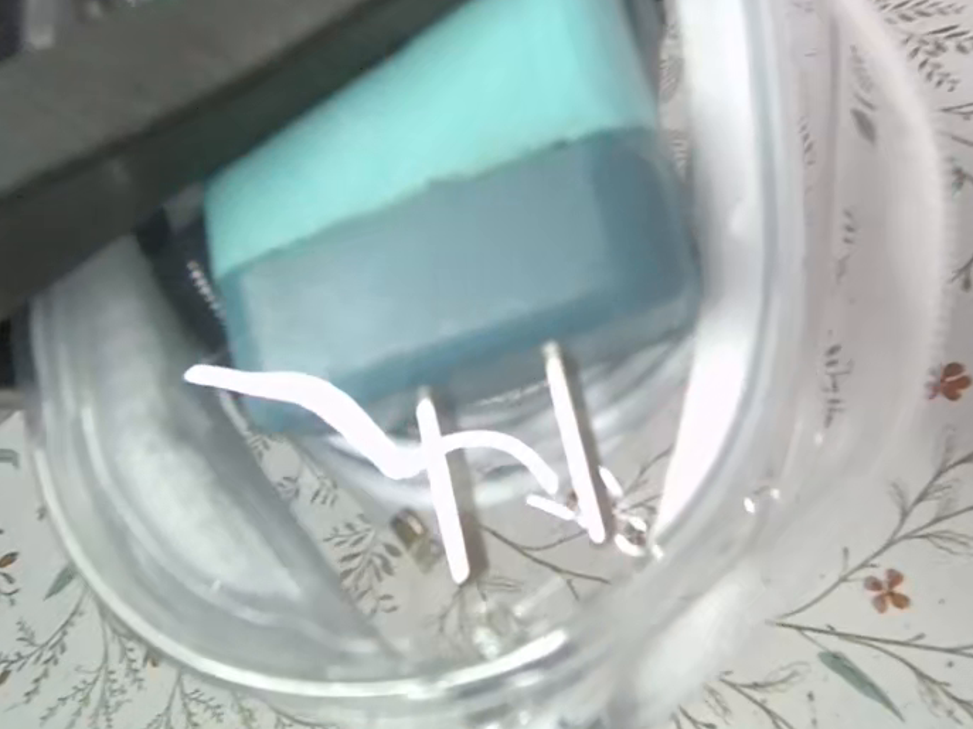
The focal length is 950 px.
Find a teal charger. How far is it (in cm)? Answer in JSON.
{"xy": [458, 222], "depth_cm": 7.8}
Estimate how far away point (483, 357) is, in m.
0.08
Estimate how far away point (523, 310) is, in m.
0.08
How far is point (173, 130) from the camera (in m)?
0.07
